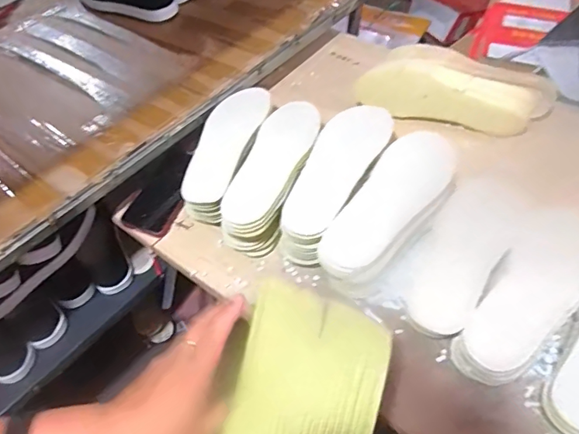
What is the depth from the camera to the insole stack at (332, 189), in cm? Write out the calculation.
Opposite edges: (376, 106), (287, 260)
Real size parallel to the image plane ≈ 25.1 cm
Apparent size = √((376 - 287)² + (260 - 106)²) = 178 px
Focal length ≈ 460 px
Depth = focal length · real size / apparent size = 460 · 25.1 / 178 = 64.9 cm
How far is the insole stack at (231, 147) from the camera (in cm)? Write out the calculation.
Opposite edges: (253, 87), (193, 219)
Real size parallel to the image plane ≈ 22.6 cm
Apparent size = √((253 - 193)² + (219 - 87)²) = 145 px
Depth = focal length · real size / apparent size = 460 · 22.6 / 145 = 71.7 cm
